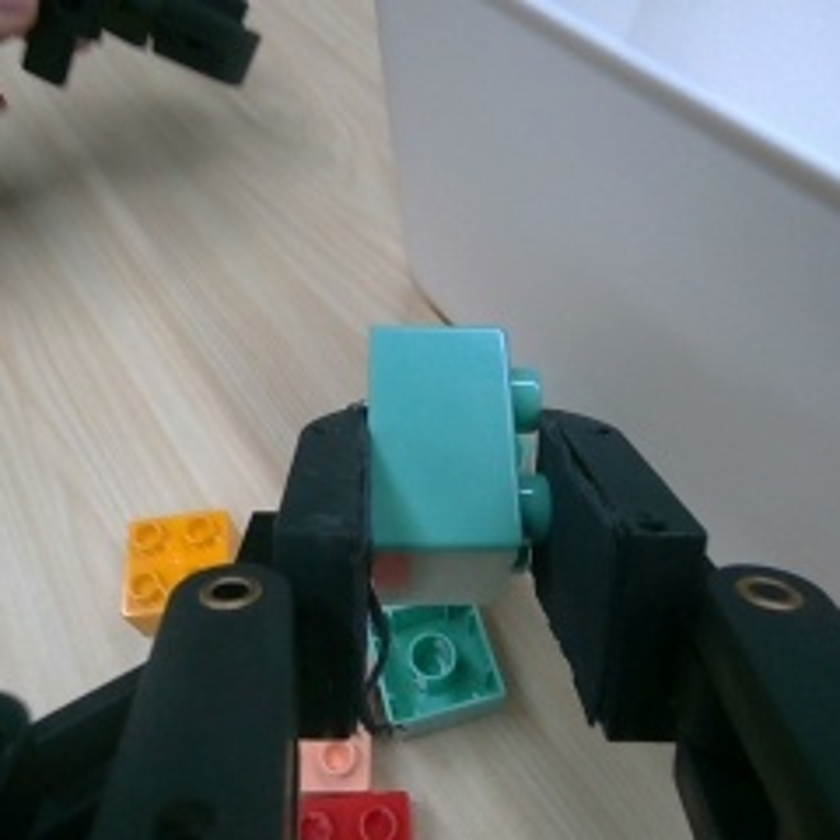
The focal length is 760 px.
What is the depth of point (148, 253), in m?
0.33
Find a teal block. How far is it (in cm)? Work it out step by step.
Position in the image: (442, 687)
Edges: (382, 677), (491, 650)
Size in pixels = sqrt((491 - 382)^2 + (677 - 650)^2) = 112 px
Physical size ≈ 3.2 cm
Distance from the camera = focal length * physical size / size in pixels = 760 * 3.2 / 112 = 21.7 cm
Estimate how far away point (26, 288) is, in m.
0.33
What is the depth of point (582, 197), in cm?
17.1
